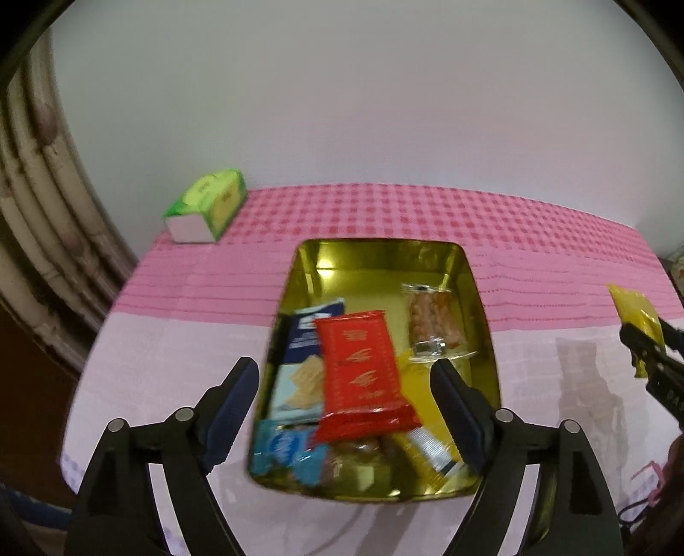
Q: Camera-to-surface at column 562, row 229 range? Roughly is fine.
A: 0.35 meters
Q: Can you measure the surface at column 315, row 164 to the surface at column 235, row 106? Roughly is fine.
A: 0.18 meters
Q: How far is the surface at column 329, row 71 located from the surface at column 218, row 408? Roughly is fine.
A: 0.43 meters
Q: Please tell me the depth of the surface at column 162, row 398 as seen from the camera. Roughly is fine.
A: 0.21 meters
Q: What's the camera's distance to the surface at column 315, row 164? Roughly is fine.
A: 0.43 meters
Q: is the surface at column 387, row 150 behind the surface at column 329, row 71 depth-wise
Reply YES or NO.
A: YES
Q: What's the distance to the surface at column 235, row 106 from the camera position? Roughly is fine.
A: 0.34 meters
Q: Quick one: depth of the surface at column 218, row 408? Roughly is fine.
A: 0.07 meters
